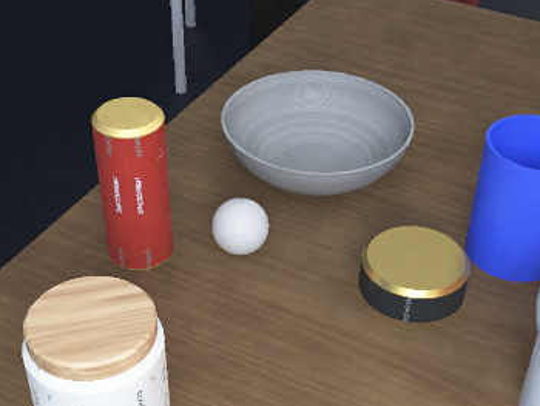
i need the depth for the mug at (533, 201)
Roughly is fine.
71 centimeters
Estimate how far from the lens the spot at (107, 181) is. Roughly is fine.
71 centimeters
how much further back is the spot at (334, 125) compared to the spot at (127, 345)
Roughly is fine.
39 centimeters
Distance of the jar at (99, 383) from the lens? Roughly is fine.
53 centimeters
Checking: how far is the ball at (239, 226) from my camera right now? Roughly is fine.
75 centimeters
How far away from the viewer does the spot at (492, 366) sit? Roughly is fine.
68 centimeters
